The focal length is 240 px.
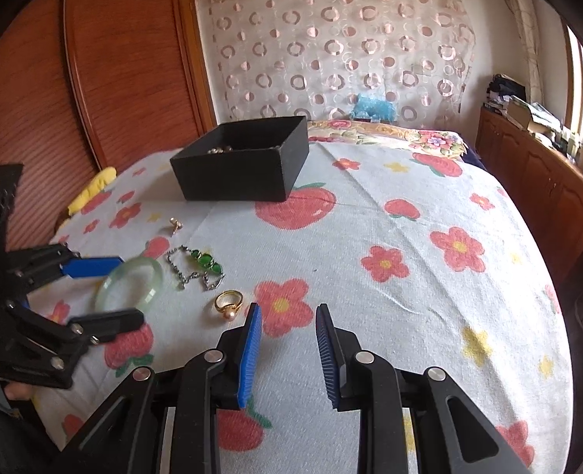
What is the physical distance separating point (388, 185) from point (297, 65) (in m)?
2.005

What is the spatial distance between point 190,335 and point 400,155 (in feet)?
1.084

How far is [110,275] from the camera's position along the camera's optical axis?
0.165 metres

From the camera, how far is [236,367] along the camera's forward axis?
0.071 meters

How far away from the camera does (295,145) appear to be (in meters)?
0.245

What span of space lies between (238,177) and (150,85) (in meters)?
1.123

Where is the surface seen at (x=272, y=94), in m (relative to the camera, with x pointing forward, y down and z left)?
(1.907, -1.307, 0.167)

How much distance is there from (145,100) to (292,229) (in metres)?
1.154

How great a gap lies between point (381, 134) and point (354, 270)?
1221 millimetres

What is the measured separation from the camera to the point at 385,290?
5.83 inches

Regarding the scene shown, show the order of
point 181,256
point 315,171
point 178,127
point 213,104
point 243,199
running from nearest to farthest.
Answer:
point 181,256
point 243,199
point 315,171
point 178,127
point 213,104

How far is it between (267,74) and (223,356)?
7.494 feet

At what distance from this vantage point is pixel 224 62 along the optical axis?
1756mm

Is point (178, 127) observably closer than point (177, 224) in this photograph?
No

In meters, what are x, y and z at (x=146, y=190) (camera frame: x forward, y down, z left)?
(0.314, -0.074, 0.220)

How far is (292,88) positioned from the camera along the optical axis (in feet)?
5.990

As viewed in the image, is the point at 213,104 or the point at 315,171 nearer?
the point at 315,171

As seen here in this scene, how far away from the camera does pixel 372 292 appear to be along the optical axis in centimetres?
14.8

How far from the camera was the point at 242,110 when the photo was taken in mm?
2081

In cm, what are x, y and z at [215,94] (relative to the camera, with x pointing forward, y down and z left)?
(200.3, -143.3, 74.3)

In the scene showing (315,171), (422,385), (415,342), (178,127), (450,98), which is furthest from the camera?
(450,98)

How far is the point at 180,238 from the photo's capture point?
214mm

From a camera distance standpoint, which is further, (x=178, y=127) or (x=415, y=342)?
(x=178, y=127)
